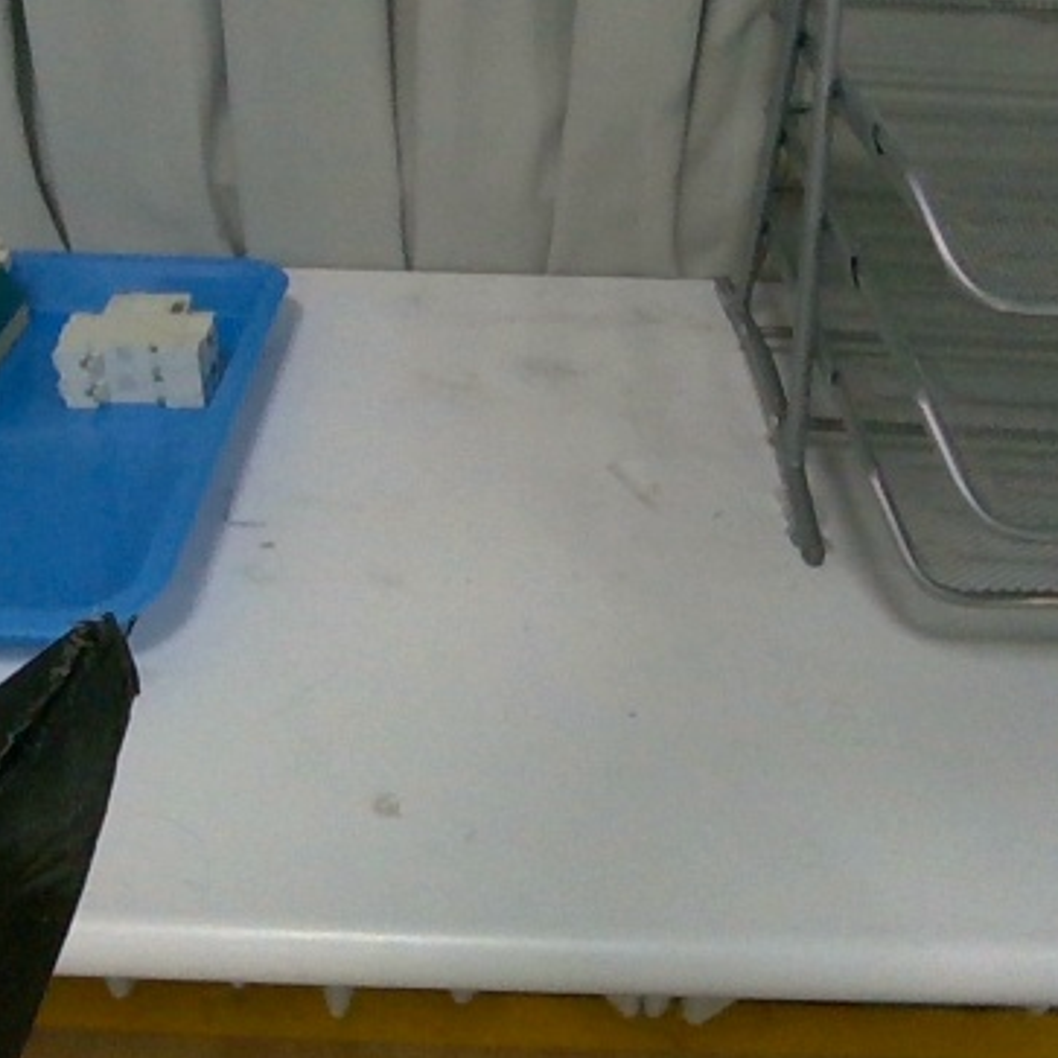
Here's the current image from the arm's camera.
- Would nudging the camera rightward bring the white component closer to the middle of the view?
- no
- Should the camera swing right or left to bring the white component toward the centre of the view?
- left
